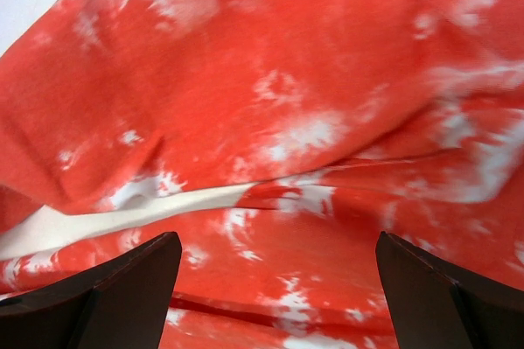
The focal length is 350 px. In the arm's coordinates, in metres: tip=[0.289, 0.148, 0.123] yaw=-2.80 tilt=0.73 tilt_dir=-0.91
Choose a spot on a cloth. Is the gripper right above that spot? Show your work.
Cloth: at (393, 108)
Going straight down, the gripper lands at: (319, 195)
Gap right in the image ≈ 0.048 m
Gap up in the image ≈ 0.061 m
Image right, in the arm's axes = (cos(yaw), sin(yaw)) = (cos(-2.80), sin(-2.80)) = (-0.942, -0.335)
Image up, in the arm's axes = (-sin(yaw), cos(yaw)) = (0.335, -0.942)
Move = gap right * image right + gap up * image up = 0.048 * (-0.942, -0.335) + 0.061 * (0.335, -0.942) = (-0.025, -0.074) m
Target = tip + move = (0.289, 0.148) + (-0.025, -0.074) = (0.264, 0.074) m
Distance to move = sqrt((-0.025)^2 + (-0.074)^2) = 0.078 m
Lined up (within 0.02 m)? 0.078 >= 0.02, so no
